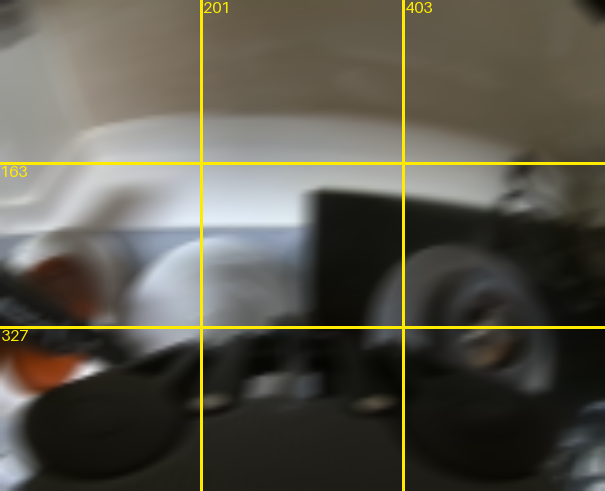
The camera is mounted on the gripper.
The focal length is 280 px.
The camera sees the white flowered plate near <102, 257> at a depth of 21.8 cm.
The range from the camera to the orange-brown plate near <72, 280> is 22.1 cm.
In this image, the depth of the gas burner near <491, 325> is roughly 17.5 cm.
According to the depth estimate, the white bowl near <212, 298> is 18.2 cm from the camera.
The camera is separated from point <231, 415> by 5.2 cm.
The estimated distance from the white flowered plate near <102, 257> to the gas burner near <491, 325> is 33.4 cm.
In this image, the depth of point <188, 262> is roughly 17.3 cm.
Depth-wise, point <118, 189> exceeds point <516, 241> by 5.5 cm.
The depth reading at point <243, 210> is 29.2 cm.
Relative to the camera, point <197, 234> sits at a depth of 26.6 cm.
